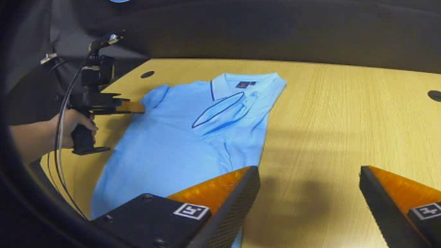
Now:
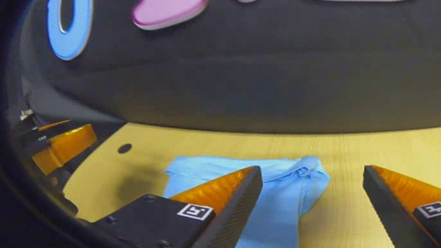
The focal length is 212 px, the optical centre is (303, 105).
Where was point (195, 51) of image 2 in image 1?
out of view
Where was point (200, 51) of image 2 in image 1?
out of view
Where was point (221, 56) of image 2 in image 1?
out of view
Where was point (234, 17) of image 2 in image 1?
out of view
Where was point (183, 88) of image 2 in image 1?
[219, 19]
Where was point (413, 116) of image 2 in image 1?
[375, 52]
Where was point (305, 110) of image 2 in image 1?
[299, 37]
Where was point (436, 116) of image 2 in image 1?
[393, 56]
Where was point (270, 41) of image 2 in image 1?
out of view
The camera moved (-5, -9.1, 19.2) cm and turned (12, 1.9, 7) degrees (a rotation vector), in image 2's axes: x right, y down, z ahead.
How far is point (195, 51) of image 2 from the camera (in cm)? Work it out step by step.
Match in image 1: out of view, so can't triangulate
Depth by eye ~ 27.9 cm
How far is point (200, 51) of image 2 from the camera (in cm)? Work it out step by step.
Match in image 1: out of view, so can't triangulate
Depth by eye ~ 27.9 cm
